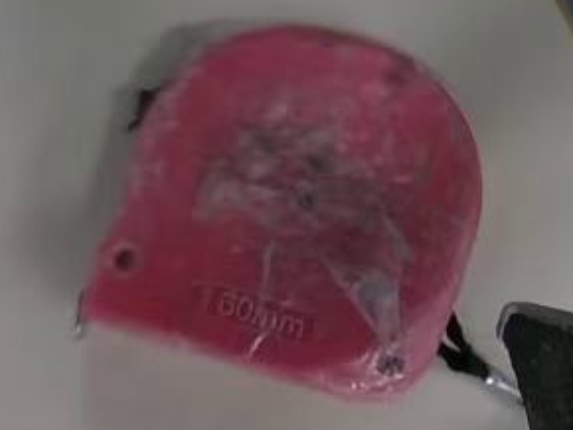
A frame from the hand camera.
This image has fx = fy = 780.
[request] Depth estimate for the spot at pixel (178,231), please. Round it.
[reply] 11 centimeters
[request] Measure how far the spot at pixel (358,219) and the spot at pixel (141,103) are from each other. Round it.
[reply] 4 centimeters
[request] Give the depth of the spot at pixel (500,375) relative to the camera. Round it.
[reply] 13 centimeters
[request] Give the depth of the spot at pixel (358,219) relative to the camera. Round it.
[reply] 12 centimeters
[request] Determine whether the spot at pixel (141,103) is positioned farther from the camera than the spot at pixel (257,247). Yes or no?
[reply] Yes
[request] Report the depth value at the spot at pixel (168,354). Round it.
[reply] 13 centimeters
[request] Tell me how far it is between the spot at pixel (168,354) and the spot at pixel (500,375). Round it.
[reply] 5 centimeters
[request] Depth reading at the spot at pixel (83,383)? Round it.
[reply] 12 centimeters
